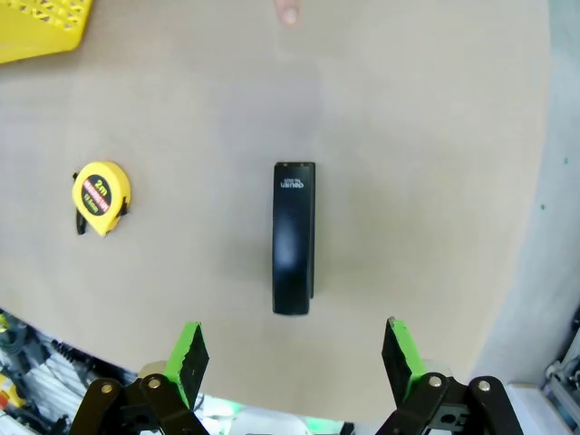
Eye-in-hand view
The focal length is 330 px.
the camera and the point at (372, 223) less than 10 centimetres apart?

No

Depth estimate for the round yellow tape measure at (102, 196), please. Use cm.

Approximately 27 centimetres

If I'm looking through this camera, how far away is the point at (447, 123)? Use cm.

Approximately 25 centimetres

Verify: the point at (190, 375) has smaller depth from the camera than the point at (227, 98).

Yes

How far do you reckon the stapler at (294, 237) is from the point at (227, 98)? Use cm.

Approximately 13 centimetres

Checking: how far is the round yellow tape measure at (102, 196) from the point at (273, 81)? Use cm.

Approximately 18 centimetres

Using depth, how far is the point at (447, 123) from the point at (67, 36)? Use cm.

Approximately 36 centimetres

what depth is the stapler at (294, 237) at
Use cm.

Approximately 24 centimetres

